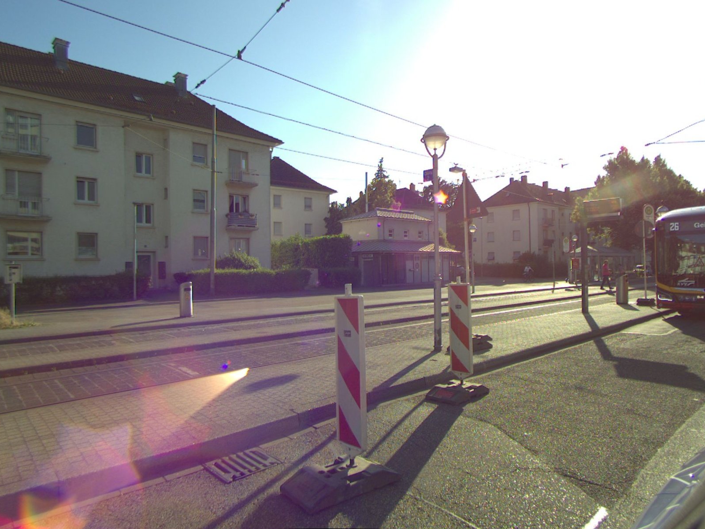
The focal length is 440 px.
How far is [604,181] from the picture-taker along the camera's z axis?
170 ft

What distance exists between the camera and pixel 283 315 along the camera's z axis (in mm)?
14308

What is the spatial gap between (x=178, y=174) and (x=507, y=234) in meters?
50.6

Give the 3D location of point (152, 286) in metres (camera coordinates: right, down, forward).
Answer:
(-12.16, 1.31, 26.10)

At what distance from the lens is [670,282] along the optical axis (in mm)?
13211

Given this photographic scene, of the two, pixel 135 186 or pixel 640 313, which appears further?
pixel 135 186

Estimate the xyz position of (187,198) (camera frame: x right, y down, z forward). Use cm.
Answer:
(-1033, -395, 2681)

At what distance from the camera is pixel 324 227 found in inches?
2036

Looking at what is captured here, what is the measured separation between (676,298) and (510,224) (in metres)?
53.3

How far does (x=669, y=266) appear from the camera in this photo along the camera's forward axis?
47.2ft

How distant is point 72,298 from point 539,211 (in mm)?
57576

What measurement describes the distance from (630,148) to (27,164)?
5852 centimetres

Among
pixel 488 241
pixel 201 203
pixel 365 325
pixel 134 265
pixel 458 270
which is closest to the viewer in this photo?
pixel 365 325

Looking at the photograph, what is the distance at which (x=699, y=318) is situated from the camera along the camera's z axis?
12350mm

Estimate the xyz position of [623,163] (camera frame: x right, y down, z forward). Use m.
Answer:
(31.96, -11.46, 53.02)

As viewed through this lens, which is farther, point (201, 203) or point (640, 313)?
point (201, 203)

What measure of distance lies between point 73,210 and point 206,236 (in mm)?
7629

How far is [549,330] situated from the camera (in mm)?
9304

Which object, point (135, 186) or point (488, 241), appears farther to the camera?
point (488, 241)

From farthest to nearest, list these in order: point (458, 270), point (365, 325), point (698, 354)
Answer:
point (458, 270) > point (365, 325) > point (698, 354)

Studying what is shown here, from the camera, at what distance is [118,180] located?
24.1 meters

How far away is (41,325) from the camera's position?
36.9ft

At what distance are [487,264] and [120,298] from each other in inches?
1734
